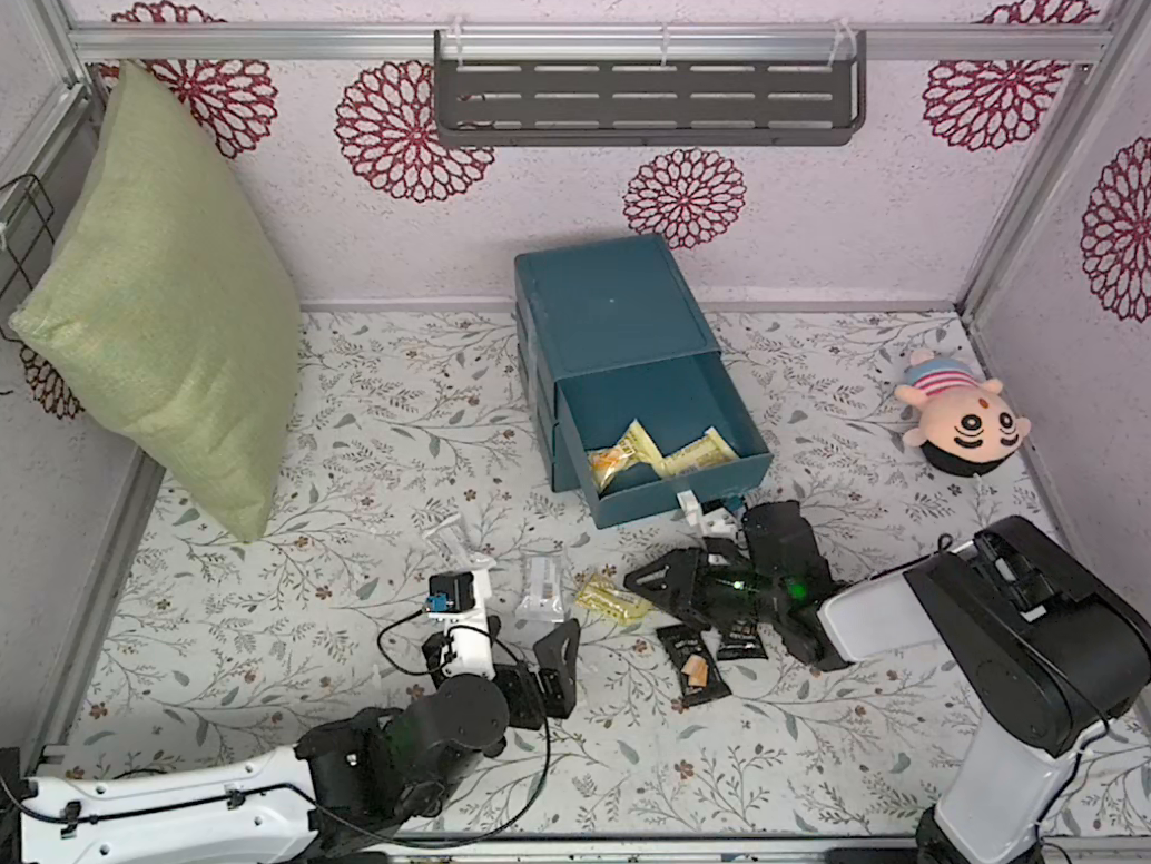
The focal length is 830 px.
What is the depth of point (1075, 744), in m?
0.507
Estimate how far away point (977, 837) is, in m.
0.629
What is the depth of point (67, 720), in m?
0.879
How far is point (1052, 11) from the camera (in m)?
0.957
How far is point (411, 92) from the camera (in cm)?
102.6
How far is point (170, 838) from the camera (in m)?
0.501
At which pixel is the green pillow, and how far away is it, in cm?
(195, 356), 86.5 cm
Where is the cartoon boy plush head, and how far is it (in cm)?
(962, 431), 100.1 cm
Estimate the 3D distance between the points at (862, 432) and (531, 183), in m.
0.556
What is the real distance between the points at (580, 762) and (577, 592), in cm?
17.9
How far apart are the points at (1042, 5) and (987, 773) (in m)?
0.836
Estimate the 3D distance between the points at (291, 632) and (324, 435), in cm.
27.5
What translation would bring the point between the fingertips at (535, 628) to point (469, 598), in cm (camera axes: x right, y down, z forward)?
-5.5, -5.4, -9.8
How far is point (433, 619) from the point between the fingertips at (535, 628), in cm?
13.8
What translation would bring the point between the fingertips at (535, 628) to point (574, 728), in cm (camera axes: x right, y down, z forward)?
4.0, 12.1, 5.9
